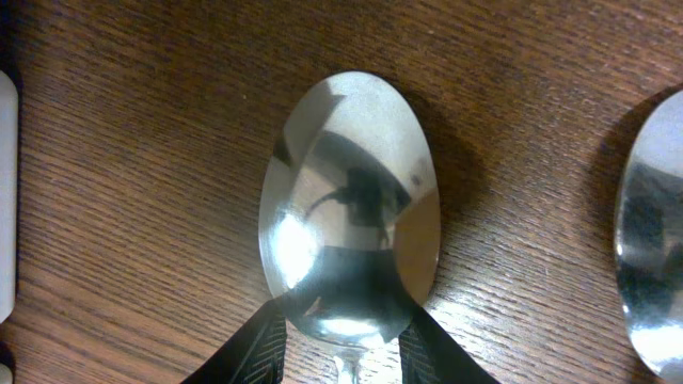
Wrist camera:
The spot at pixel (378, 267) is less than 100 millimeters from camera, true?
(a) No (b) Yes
b
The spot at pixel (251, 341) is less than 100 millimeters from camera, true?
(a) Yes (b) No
a
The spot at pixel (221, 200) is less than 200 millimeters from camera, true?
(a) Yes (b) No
a
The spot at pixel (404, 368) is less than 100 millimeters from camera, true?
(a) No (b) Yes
b
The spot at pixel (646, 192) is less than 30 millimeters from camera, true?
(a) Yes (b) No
b
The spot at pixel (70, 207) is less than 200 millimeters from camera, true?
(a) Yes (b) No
a
